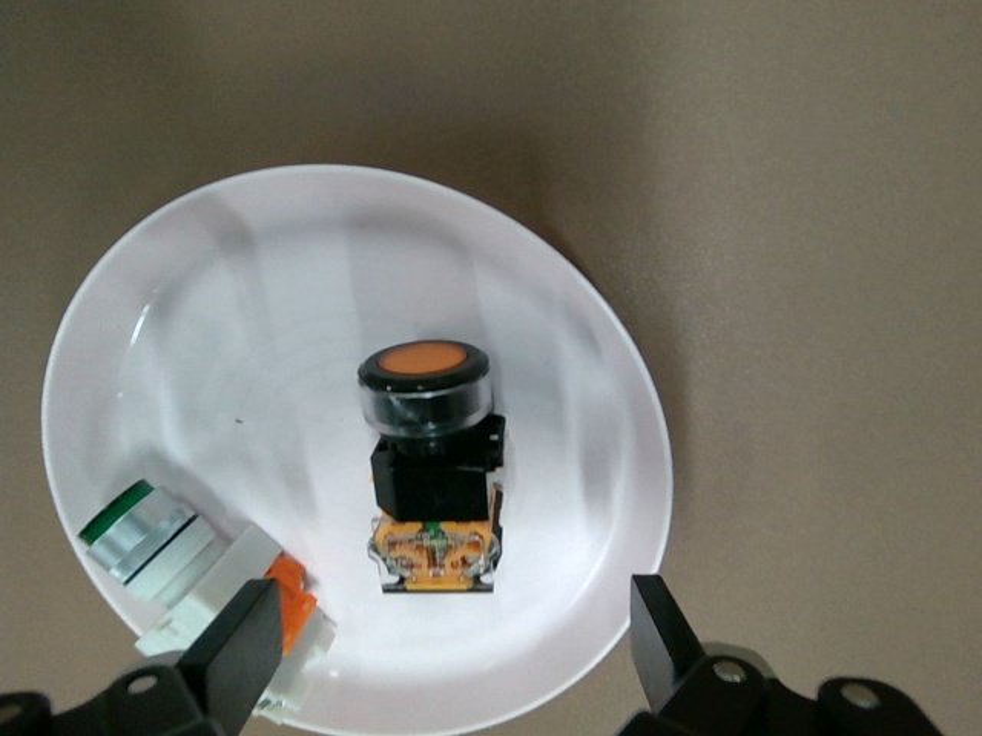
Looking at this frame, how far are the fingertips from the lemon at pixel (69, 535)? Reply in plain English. The camera can't see the lemon from here.
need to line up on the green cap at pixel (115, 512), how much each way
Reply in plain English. The move is 101 millimetres left and 16 millimetres up.
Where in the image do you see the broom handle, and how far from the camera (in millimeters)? I can't see the broom handle here.
